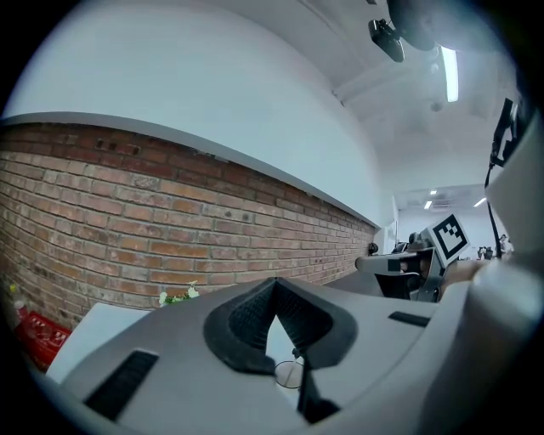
closer to camera: pixel (303, 327) or pixel (244, 127)? -> pixel (303, 327)
For this image, is the camera closer to pixel (271, 192) or not, when compared with pixel (360, 194)? -> yes
From this vantage point, how far off is pixel (289, 290), in inches? Just the number. -> 3.4
How much distance separates the camera from pixel (300, 148), in inches? Just the number. -> 24.7
